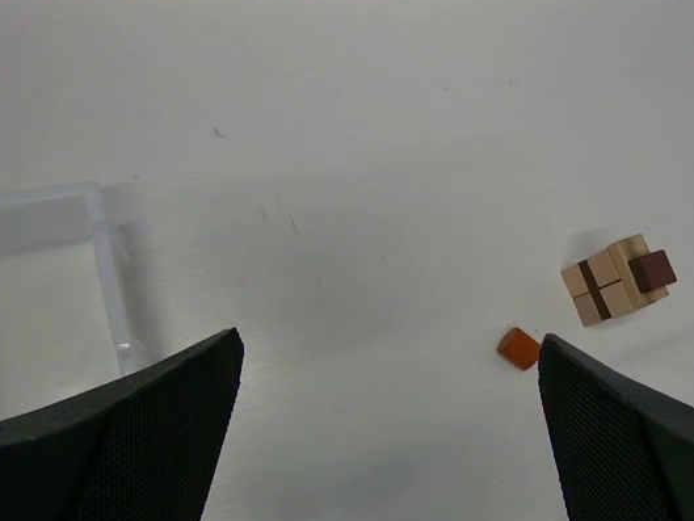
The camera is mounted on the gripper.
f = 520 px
The real-world width of the dark brown cube located at (652, 270) is close to 0.03 m.
